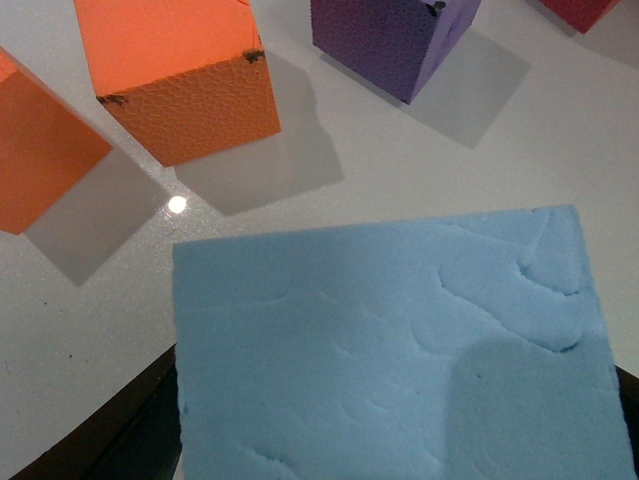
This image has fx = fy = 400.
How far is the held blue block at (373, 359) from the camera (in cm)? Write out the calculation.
Actual span ≈ 7.0 cm
Edge pixels: (178, 375), (608, 342)
Span in the image = sqrt((608 - 178)^2 + (375 - 342)^2) = 431 px
Depth = focal length * actual span / span in the image = 400 * 7.0 / 431 = 6.5 cm
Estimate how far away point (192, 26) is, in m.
0.14
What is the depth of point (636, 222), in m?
0.18
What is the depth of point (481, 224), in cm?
6.6
